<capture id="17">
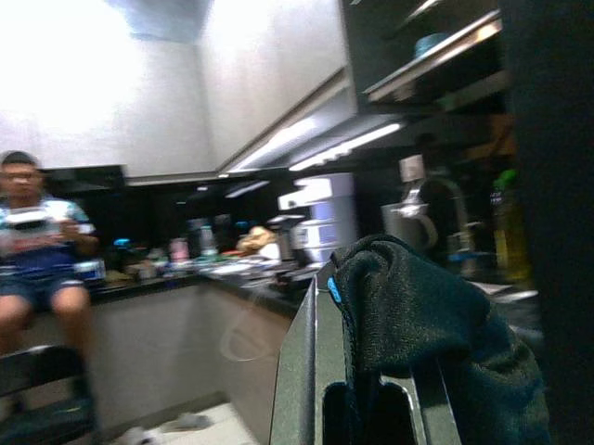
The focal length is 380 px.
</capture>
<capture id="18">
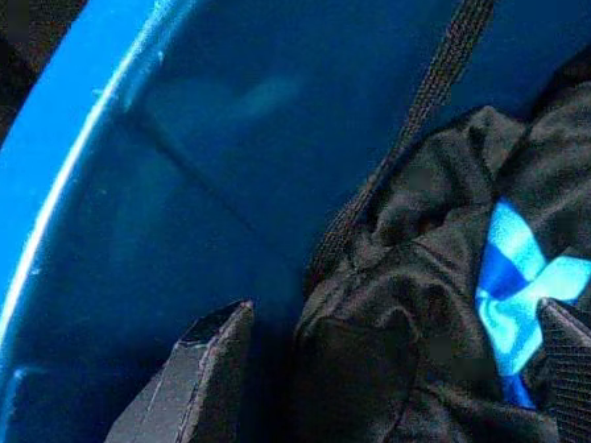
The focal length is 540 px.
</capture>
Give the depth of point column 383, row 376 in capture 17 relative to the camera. 7.2 cm
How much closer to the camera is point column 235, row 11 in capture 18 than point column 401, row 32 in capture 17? 86.5 cm
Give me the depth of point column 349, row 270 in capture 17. 8.0 cm
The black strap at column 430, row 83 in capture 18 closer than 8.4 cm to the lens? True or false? False
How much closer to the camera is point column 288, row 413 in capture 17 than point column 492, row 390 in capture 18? 8.6 cm
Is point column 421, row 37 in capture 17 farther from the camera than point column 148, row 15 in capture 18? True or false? True
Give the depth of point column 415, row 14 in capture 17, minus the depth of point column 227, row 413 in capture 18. 80.2 cm
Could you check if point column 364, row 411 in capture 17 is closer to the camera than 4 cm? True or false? False
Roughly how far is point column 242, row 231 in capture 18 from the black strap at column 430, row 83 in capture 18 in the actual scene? 8.1 cm
